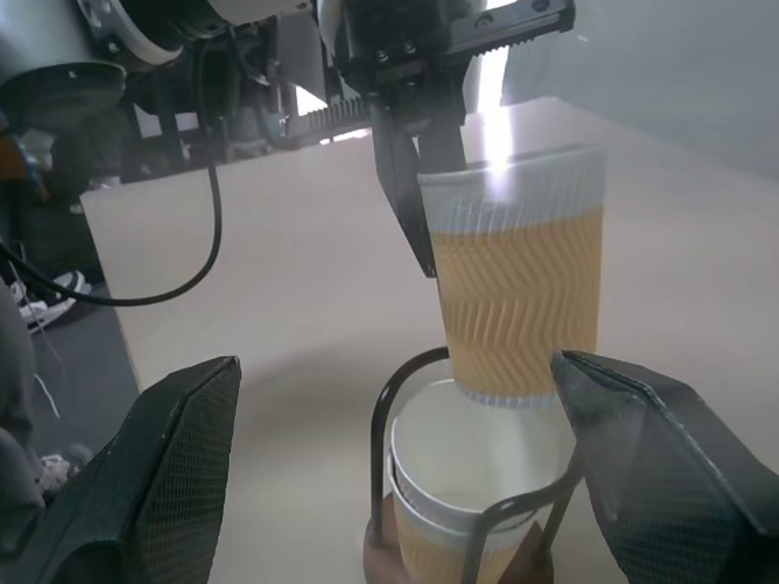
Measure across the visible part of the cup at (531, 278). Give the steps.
Real size ~ 5.7 cm
Edges: (439, 295), (600, 267)
Size in the image = sqrt((600 - 439)**2 + (295 - 267)**2) = 163 px
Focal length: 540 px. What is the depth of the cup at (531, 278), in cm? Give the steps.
Distance from the camera = focal length * real size / size in the image = 540 * 5.7 / 163 = 18.9 cm
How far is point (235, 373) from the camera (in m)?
0.102
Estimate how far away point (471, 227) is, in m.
0.179
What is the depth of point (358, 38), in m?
0.195
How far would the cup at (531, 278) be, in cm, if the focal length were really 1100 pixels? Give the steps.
Distance from the camera = focal length * real size / size in the image = 1100 * 5.7 / 163 = 38.5 cm
